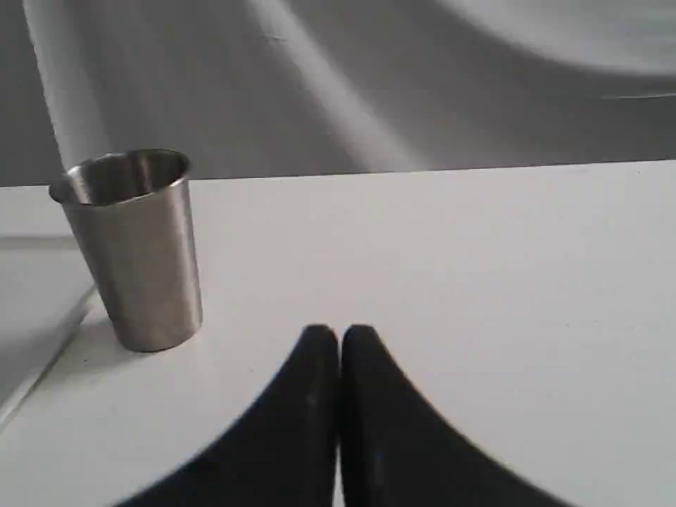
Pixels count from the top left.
1. Camera distance of the steel cup at (135, 247)?
39.7 cm
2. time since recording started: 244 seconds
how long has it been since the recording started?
244 seconds
3. What's the z-distance of the spot at pixel (103, 268) from the camera?
40.7 cm
4. In the actual world, the spot at pixel (405, 474) is how far from the steel cup at (135, 247)?
35.6 cm
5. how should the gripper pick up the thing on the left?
open the jaws around its sides and squeeze gently so it doesn't slip or tip over.
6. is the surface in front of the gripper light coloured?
yes, it's a pale white or light grey.
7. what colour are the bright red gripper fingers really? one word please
black
